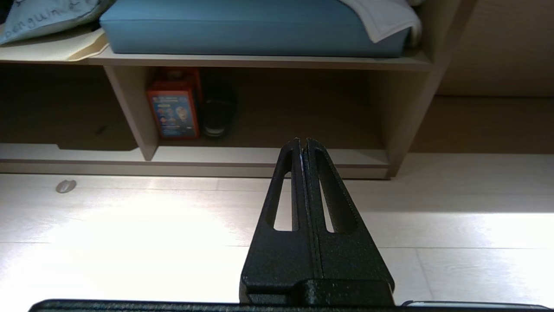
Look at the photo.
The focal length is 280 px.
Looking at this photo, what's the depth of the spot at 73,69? roughly 1207 mm
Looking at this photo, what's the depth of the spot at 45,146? roughly 956 mm
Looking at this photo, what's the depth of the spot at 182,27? roughly 645 mm
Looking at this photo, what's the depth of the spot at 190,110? roughly 912 mm
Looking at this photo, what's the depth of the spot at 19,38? roughly 691 mm
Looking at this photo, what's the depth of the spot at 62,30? roughly 732 mm
